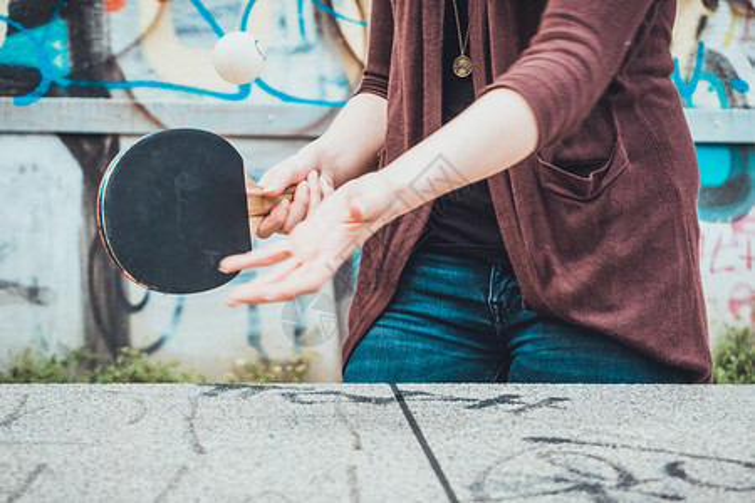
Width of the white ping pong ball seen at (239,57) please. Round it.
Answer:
~4 centimetres
